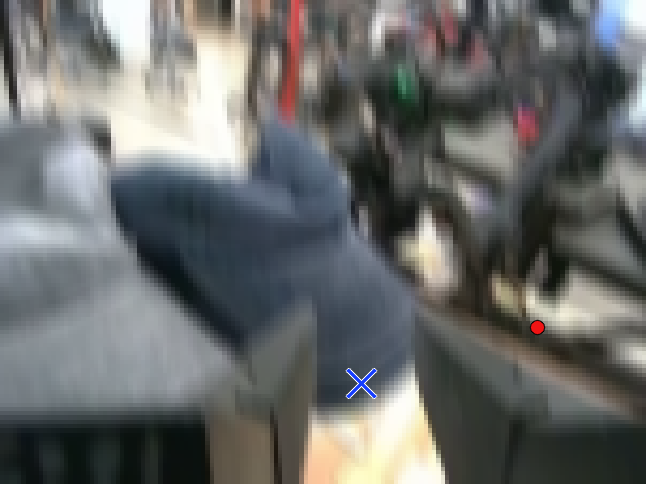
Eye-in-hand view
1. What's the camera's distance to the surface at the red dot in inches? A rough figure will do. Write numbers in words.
Twenty-seven inches
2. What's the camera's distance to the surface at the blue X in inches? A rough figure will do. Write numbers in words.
Eleven inches
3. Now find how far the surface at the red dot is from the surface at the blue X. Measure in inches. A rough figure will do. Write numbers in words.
Twenty inches
